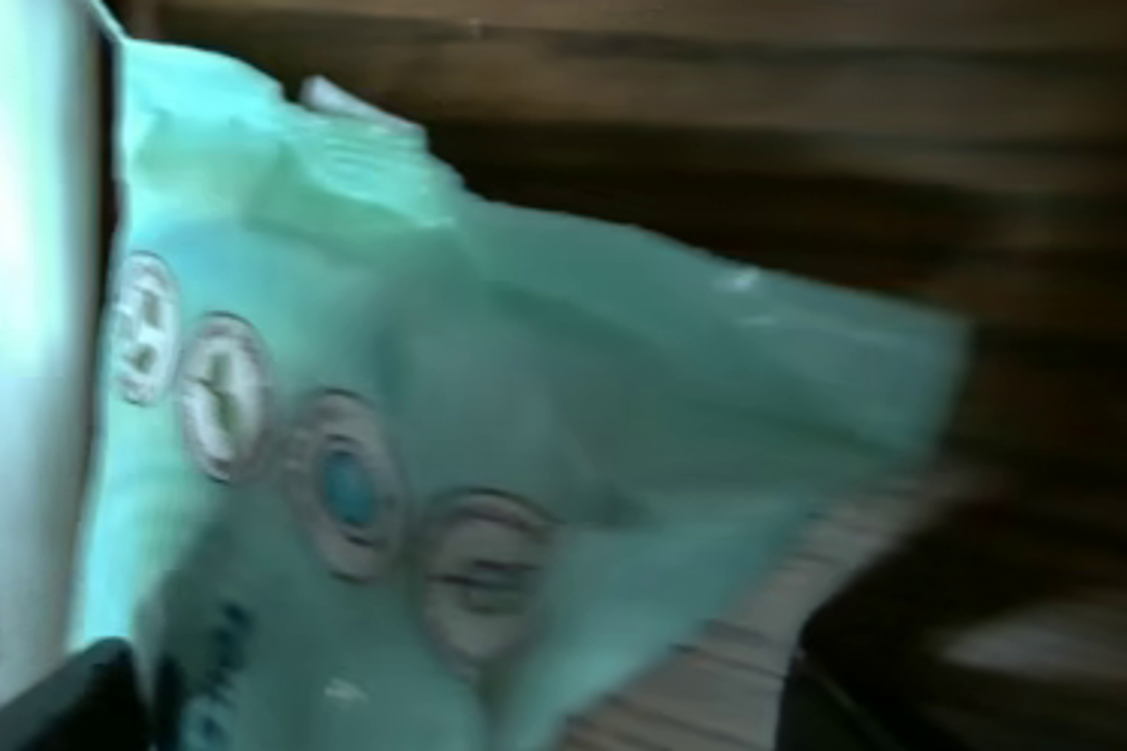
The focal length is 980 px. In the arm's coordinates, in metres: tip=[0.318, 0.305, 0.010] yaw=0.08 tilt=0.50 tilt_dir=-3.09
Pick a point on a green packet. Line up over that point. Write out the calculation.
Green packet: at (486, 420)
Spot straight below the gripper: (459, 695)
Offset right in the image ≈ 0.004 m
Offset up in the image ≈ 0.032 m
Image right, in the arm's axes = (cos(yaw), sin(yaw)) = (cos(0.08), sin(0.08)) = (0.997, 0.080)
Image up, in the arm's axes = (-sin(yaw), cos(yaw)) = (-0.080, 0.997)
Move = offset right * image right + offset up * image up = 0.004 * (0.997, 0.080) + 0.032 * (-0.080, 0.997) = (0.001, 0.032) m
Goal = tip + move = (0.318, 0.305) + (0.001, 0.032) = (0.319, 0.337) m
Distance to move = sqrt(0.001^2 + 0.032^2) = 0.032 m
Lined up before the move (within 0.02 m)? 0.032 >= 0.02, so no
